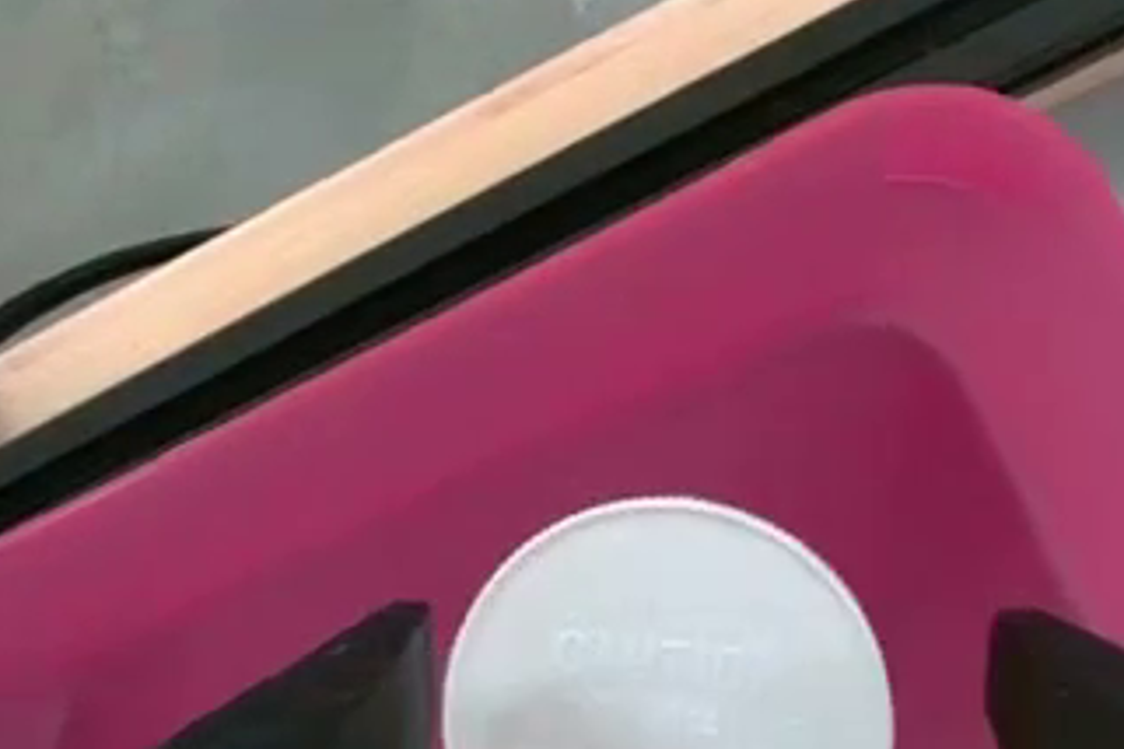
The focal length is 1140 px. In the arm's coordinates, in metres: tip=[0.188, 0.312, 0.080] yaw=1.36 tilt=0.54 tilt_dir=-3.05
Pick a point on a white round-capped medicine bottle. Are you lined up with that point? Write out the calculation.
White round-capped medicine bottle: at (674, 729)
Going straight down, the gripper lands at: (721, 653)
Offset right in the image ≈ -0.005 m
Offset up in the image ≈ -0.007 m
Image right, in the arm's axes = (cos(yaw), sin(yaw)) = (cos(1.36), sin(1.36)) = (0.209, 0.978)
Image up, in the arm's axes = (-sin(yaw), cos(yaw)) = (-0.978, 0.209)
Move = offset right · image right + offset up · image up = -0.005 · (0.209, 0.978) + (-0.007) · (-0.978, 0.209) = (0.006, -0.006) m
Goal = tip + move = (0.188, 0.312) + (0.006, -0.006) = (0.194, 0.306) m
Distance to move = √(0.006² + (-0.006)²) = 0.008 m
Lined up (within 0.02 m)? 0.008 < 0.02, so yes
